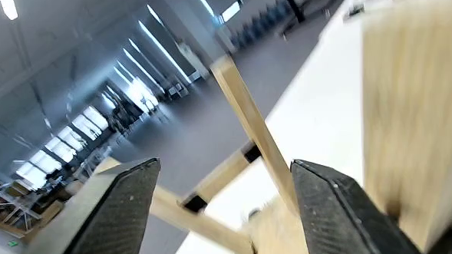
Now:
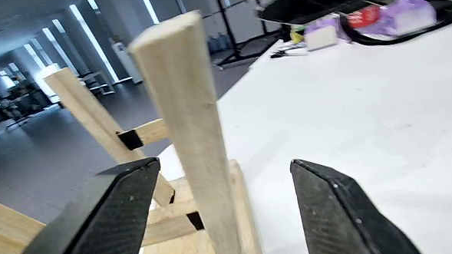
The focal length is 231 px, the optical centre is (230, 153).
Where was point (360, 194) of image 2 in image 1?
on the gripper
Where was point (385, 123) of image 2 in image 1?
out of view
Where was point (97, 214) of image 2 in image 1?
on the gripper
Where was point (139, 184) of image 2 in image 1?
on the gripper
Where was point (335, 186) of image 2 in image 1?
on the gripper
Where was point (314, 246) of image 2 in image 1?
on the gripper
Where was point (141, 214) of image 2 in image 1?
on the gripper
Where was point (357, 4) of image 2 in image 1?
out of view
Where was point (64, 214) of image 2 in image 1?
on the gripper
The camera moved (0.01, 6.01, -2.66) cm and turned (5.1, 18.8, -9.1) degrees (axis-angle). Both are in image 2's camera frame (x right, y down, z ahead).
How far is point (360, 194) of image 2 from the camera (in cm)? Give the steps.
Match in image 1: it moves with the camera, so can't triangulate
Depth by eye ≈ 6.6 cm
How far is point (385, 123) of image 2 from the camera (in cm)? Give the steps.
Match in image 1: out of view, so can't triangulate
Depth by eye ≈ 35.5 cm
